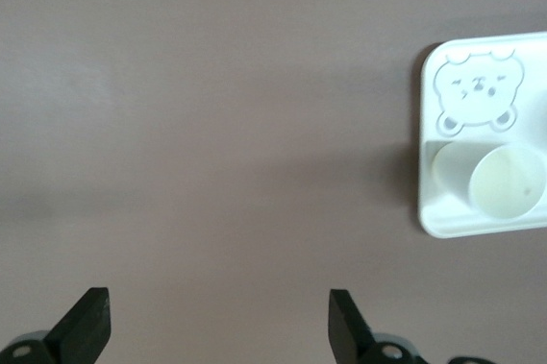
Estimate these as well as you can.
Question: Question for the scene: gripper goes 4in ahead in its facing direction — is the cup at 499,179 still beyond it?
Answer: yes

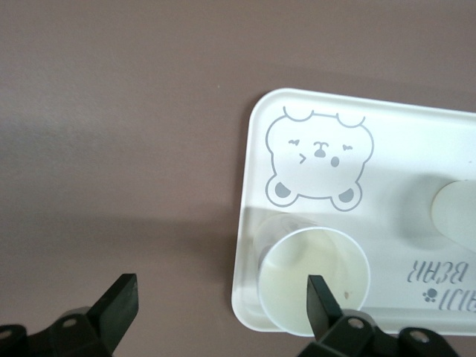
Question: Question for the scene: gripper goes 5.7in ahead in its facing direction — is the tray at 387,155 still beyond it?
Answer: no

